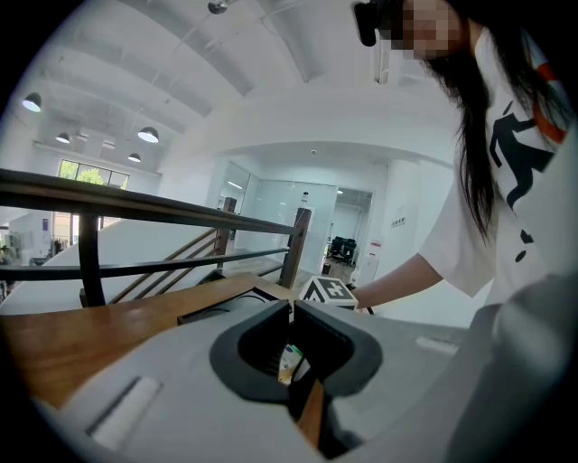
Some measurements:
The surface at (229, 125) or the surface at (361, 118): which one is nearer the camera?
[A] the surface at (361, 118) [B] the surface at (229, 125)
A
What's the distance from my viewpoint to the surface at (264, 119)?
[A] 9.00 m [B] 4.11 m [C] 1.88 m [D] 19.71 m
C
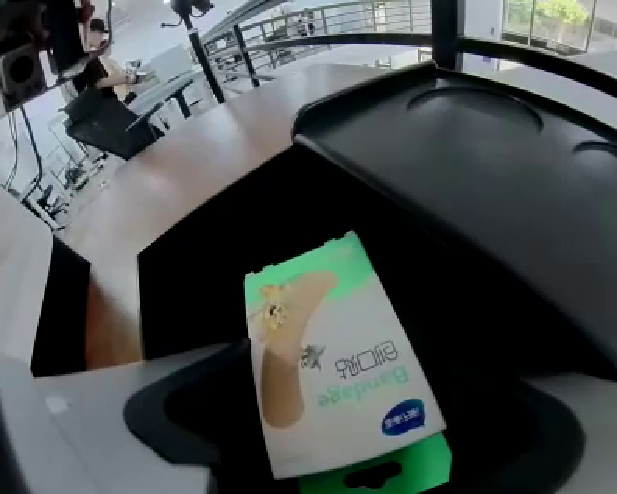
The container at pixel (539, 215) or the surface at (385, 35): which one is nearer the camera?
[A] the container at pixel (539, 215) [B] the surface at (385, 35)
A
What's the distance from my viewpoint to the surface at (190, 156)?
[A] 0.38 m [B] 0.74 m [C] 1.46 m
A
